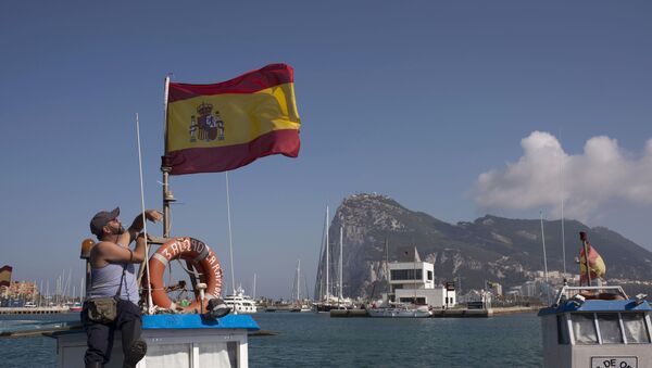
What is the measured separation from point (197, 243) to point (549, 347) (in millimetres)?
9558

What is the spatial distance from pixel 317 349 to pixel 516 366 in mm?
20606

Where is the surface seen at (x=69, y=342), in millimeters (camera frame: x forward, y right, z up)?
(10414, -3848, -2375)

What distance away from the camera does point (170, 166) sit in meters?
13.9

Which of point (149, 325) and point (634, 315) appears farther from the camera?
point (634, 315)

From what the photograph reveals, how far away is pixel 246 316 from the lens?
1182 cm

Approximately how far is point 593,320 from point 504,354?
129 ft

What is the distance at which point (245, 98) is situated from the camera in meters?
15.0

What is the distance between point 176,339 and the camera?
10656 mm

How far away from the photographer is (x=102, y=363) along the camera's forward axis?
9.41m

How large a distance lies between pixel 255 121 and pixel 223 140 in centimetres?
82

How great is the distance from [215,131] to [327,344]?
52.9m

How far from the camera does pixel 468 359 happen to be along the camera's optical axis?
1916 inches

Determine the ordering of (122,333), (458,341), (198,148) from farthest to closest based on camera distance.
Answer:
(458,341)
(198,148)
(122,333)

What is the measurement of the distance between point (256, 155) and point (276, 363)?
3181cm

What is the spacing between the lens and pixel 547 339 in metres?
17.7

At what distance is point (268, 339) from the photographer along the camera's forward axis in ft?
239

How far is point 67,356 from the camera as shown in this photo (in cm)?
1042

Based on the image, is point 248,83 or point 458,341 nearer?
point 248,83

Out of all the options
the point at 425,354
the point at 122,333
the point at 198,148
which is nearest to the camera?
the point at 122,333

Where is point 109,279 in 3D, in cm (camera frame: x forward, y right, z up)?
(944, -294, -130)

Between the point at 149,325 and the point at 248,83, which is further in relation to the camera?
the point at 248,83

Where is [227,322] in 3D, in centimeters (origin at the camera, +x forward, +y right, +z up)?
(1120, -158, -224)
